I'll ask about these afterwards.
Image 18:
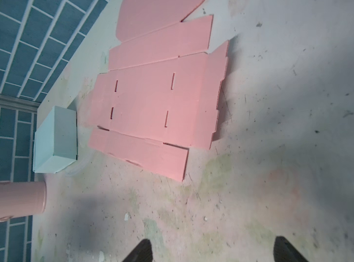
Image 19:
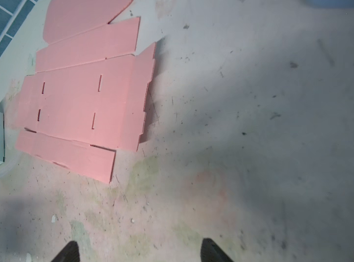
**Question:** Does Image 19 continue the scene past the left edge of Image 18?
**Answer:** no

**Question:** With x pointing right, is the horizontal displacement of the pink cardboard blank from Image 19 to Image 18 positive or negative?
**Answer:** positive

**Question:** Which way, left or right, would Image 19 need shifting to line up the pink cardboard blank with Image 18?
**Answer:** right

